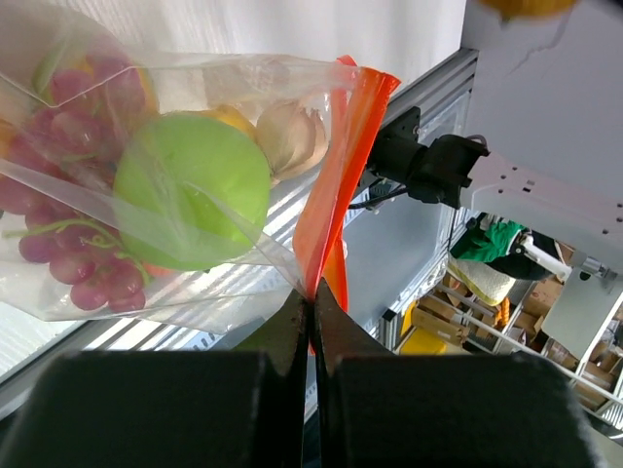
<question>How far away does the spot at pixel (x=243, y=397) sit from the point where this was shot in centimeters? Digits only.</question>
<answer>3.3</answer>
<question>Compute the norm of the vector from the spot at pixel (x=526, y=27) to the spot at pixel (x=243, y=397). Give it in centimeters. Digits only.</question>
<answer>77.1</answer>
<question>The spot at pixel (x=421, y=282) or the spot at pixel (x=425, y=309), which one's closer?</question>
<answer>spot at pixel (x=421, y=282)</answer>
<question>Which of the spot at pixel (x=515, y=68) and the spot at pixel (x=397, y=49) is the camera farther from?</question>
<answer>spot at pixel (x=515, y=68)</answer>
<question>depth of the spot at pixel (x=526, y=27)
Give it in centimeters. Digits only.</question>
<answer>62.1</answer>
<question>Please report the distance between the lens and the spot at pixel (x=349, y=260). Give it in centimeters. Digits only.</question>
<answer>65.6</answer>
